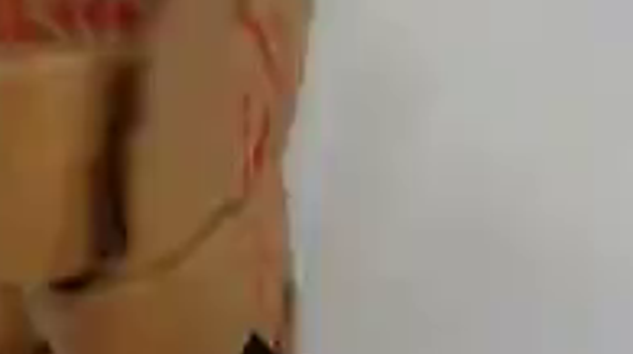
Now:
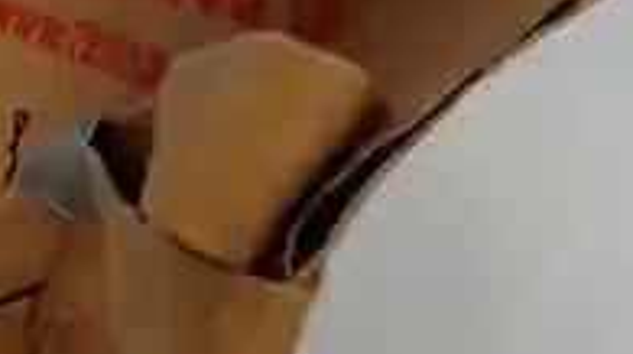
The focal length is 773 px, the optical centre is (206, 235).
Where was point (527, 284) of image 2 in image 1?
out of view
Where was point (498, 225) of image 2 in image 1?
out of view
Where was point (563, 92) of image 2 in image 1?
out of view
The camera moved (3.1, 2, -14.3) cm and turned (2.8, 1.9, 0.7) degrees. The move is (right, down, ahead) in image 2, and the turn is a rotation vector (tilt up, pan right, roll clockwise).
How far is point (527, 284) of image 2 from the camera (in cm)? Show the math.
Same point in image 1: out of view, so can't triangulate
Estimated depth ≈ 64.3 cm
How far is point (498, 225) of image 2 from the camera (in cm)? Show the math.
Same point in image 1: out of view, so can't triangulate
Estimated depth ≈ 63.0 cm
